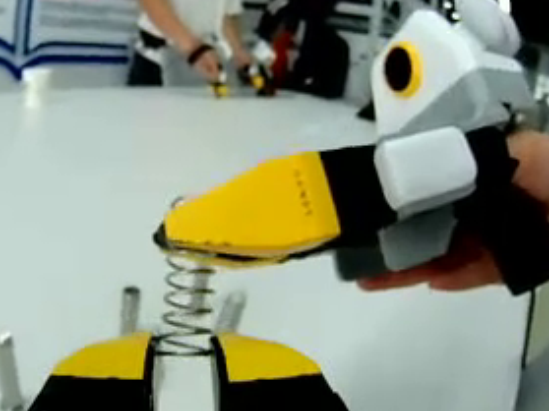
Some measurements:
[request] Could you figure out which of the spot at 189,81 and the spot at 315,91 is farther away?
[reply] That would be the spot at 315,91.
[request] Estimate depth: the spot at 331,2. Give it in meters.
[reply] Its depth is about 2.30 m.
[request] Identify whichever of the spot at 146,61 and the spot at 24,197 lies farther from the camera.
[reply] The spot at 146,61, it's more distant.
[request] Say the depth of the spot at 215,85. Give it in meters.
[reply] About 1.35 m from the camera.
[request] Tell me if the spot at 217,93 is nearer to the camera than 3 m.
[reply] yes
